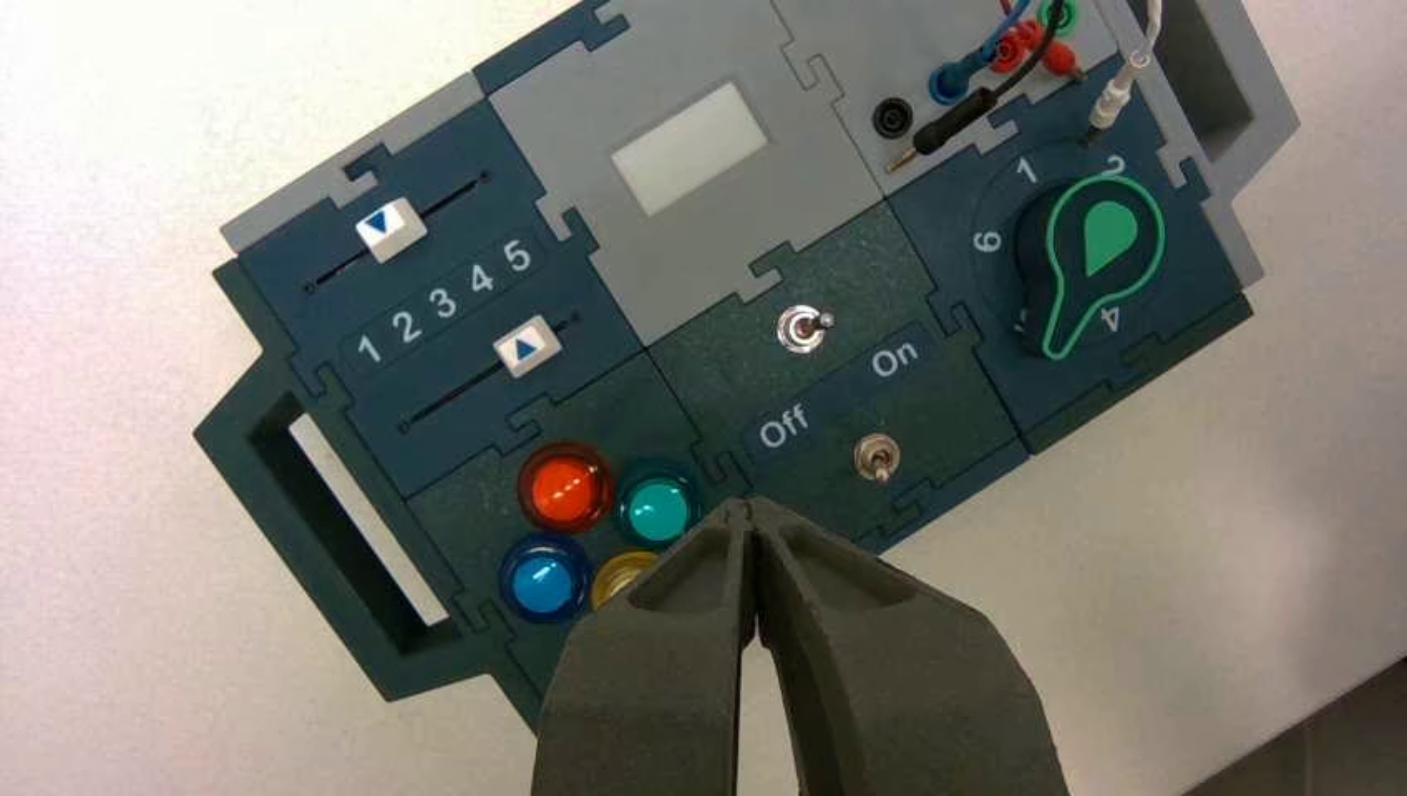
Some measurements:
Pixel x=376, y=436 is 3.5 inches above the tabletop.
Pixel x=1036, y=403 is 3.4 inches above the tabletop.
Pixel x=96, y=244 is 0.0 inches above the tabletop.
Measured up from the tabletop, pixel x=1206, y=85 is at 2.9 inches.
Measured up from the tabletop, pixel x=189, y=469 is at 0.0 inches.
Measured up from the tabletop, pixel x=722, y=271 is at 3.5 inches.
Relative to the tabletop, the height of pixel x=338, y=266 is 3.5 inches.
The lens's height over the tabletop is 13.4 inches.
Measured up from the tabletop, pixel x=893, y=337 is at 3.4 inches.
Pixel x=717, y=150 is 3.4 inches above the tabletop.
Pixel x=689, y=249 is 3.5 inches above the tabletop.
